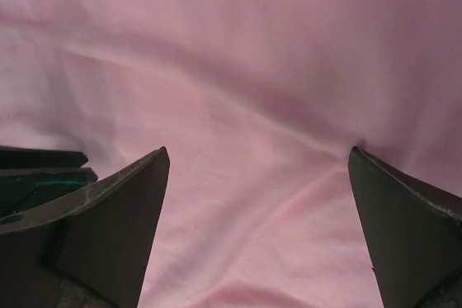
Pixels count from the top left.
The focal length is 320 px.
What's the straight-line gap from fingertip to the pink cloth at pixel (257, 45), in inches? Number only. 2.2
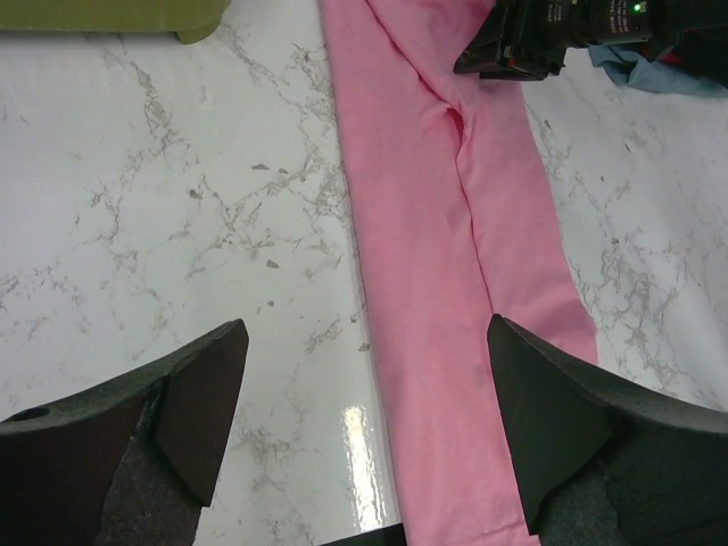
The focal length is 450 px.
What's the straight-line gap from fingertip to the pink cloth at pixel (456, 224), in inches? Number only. 12.5
